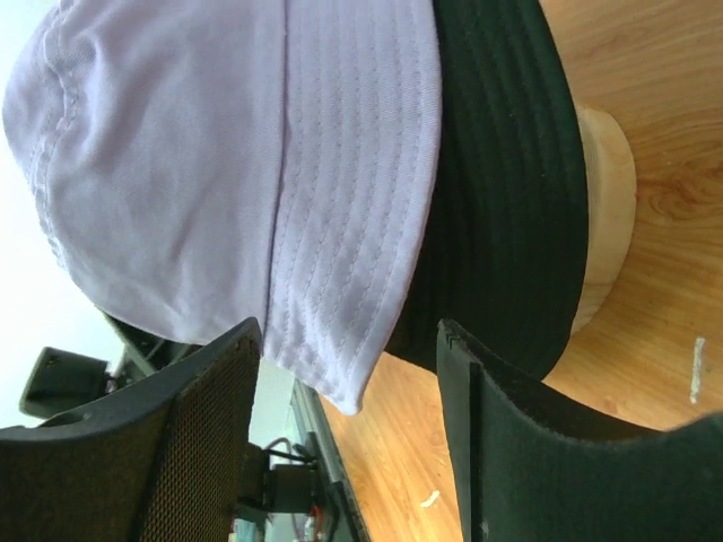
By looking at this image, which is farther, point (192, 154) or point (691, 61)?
point (691, 61)

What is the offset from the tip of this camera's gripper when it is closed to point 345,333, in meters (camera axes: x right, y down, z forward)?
(-0.002, 0.002, 0.014)

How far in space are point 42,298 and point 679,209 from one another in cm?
91.8

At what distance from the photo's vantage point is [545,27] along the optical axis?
13.2 centimetres

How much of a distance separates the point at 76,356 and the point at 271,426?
0.578 metres

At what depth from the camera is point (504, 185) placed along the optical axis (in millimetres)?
149

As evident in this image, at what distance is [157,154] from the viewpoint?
0.164 meters

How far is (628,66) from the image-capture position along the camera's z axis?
0.248m

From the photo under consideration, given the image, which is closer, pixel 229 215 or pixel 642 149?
pixel 229 215

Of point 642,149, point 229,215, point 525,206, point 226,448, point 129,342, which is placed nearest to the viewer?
point 226,448

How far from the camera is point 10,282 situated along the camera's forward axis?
806mm

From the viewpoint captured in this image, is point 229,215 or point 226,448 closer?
point 226,448

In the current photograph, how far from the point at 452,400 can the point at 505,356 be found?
69 mm

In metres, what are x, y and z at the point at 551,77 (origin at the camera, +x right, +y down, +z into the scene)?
(0.053, -0.054, 0.133)

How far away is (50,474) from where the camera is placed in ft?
0.168

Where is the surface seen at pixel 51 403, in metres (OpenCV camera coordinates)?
(-0.281, 0.120, 0.441)

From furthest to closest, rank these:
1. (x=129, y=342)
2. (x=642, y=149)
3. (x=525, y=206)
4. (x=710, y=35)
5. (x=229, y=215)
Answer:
1. (x=129, y=342)
2. (x=642, y=149)
3. (x=710, y=35)
4. (x=229, y=215)
5. (x=525, y=206)

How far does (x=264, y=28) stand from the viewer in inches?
6.25

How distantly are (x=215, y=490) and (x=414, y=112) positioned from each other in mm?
116

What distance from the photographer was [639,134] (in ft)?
0.770

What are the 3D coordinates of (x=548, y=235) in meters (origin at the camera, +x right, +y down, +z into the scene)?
(0.058, -0.011, 0.150)

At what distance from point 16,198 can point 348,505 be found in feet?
2.298

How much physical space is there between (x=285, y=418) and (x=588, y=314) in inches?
32.94

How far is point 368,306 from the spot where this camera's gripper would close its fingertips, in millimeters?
13

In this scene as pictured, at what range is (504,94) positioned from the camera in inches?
5.53

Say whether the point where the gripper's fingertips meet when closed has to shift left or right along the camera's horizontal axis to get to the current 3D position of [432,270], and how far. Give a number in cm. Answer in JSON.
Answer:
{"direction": "right", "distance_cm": 2.8}

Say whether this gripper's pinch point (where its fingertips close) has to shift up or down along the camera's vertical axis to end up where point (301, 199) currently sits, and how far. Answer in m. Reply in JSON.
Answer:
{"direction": "up", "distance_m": 0.043}
